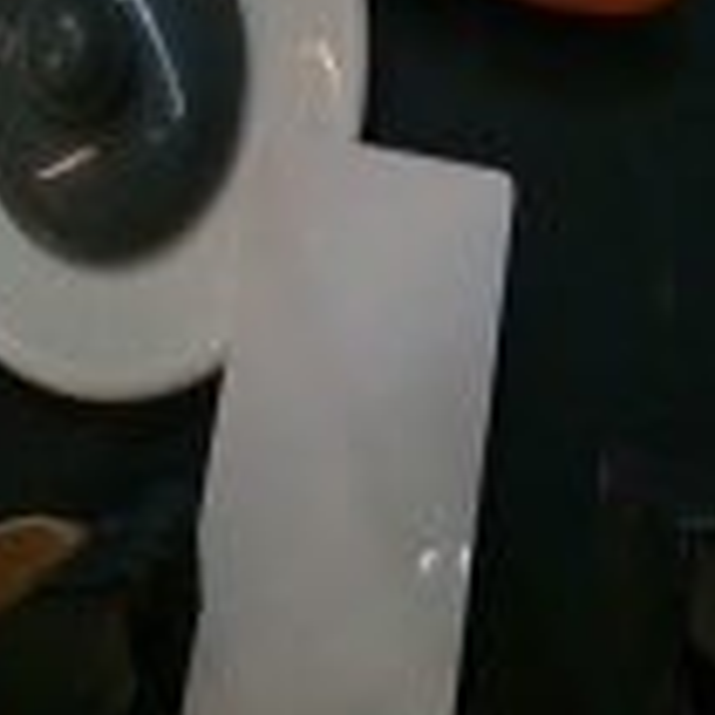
Q: Determine whether the spot at [255, 57] is positioned at a distance of less than 4 inches from the camera. Yes or no?
A: no
Q: Distance of the spot at [384, 384] from the lens? A rough figure will do.
A: The z-distance from the camera to the spot at [384, 384] is 8 inches.
Q: Could you estimate how far the spot at [214, 241] is from the camera? A rough figure will do.
A: In this image, the depth of the spot at [214, 241] is roughly 9 inches.
Q: Guess how far the spot at [520, 98] is from the lens. A rough figure will do.
A: The distance from the camera to the spot at [520, 98] comes out to 9 inches.
Q: What depth does the camera see the spot at [432, 589] at? A rough figure will do.
A: Looking through the camera, the spot at [432, 589] is about 8 inches away.
Q: Camera-to-spot at [541, 711] range? A rough figure will do.
A: The distance from the camera to the spot at [541, 711] is 9 inches.
Q: What's the distance to the spot at [691, 234] from the camera position? A rough figure will do.
A: From the look of it, the spot at [691, 234] is 8 inches from the camera.
